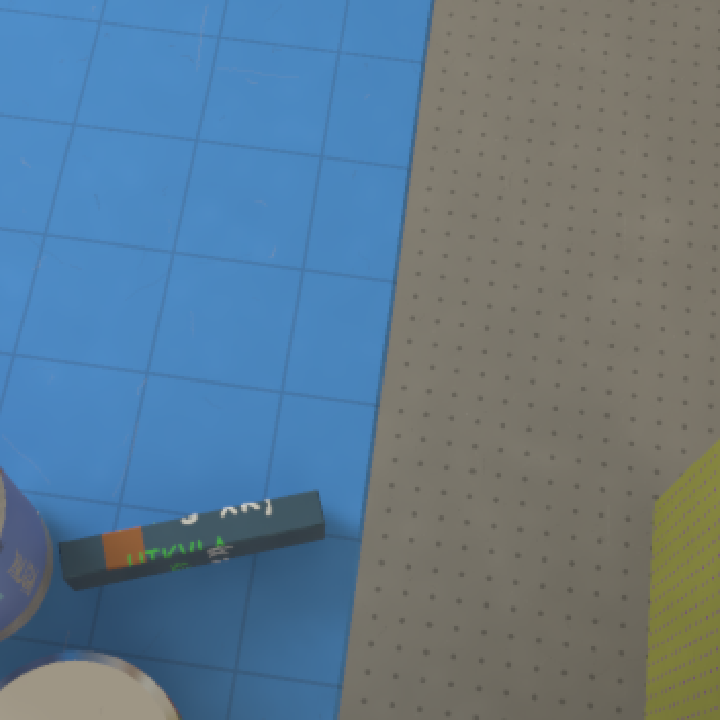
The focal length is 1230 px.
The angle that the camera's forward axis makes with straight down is 22°.
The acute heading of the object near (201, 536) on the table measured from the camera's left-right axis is 13°.
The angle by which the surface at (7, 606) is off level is 90°.
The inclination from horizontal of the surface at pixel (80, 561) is 1°.
